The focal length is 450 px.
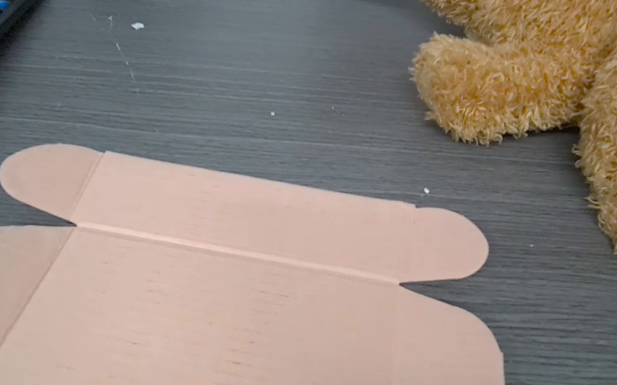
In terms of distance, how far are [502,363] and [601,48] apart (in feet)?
0.504

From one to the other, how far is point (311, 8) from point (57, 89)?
6.82 inches

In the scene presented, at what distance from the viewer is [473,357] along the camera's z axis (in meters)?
0.153

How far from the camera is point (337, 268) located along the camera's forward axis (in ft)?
0.601

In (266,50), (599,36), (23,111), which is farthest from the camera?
(266,50)

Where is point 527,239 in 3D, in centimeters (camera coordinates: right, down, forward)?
(10.0, 2.1, 20.0)

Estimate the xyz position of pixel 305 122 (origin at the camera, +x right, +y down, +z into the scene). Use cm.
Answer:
(-0.1, -3.3, 25.3)

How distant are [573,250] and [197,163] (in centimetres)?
18.0

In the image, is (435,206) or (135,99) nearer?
(435,206)

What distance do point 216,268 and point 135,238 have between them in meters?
0.037

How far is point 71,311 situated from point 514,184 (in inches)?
8.05

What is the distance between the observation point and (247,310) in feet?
0.557

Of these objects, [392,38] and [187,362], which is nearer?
[187,362]

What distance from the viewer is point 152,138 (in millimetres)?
238

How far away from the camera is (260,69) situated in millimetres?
286

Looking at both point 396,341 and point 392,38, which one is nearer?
point 396,341

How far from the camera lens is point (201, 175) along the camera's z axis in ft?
0.706

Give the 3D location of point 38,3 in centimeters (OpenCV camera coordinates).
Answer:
(-17.5, -11.2, 32.7)

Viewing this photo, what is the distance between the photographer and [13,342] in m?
0.159

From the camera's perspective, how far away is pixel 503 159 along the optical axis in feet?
0.779

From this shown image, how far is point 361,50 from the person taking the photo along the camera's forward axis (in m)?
0.305

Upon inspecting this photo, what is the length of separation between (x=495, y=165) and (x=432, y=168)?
0.111 feet

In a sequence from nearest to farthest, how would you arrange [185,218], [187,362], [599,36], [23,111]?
[187,362], [185,218], [599,36], [23,111]
